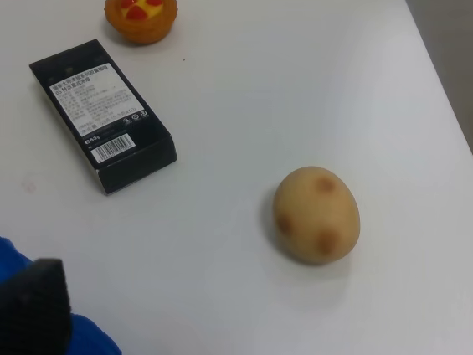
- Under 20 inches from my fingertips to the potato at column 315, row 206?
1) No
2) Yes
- 2) Yes
